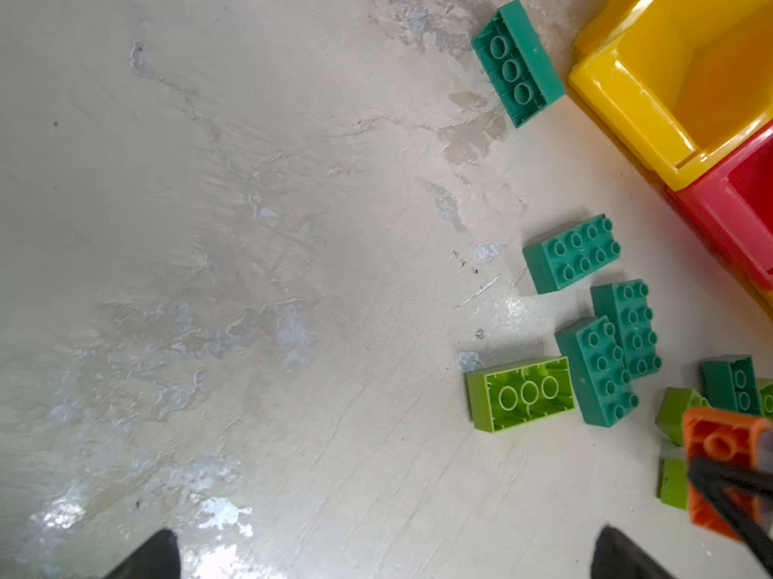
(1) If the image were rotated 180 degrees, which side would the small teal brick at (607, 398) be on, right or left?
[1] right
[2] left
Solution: [2] left
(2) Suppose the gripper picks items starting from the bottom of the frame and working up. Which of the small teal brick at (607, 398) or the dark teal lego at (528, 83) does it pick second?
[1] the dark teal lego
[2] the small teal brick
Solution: [1] the dark teal lego
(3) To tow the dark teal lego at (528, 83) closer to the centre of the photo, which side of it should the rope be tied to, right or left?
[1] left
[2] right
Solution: [1] left
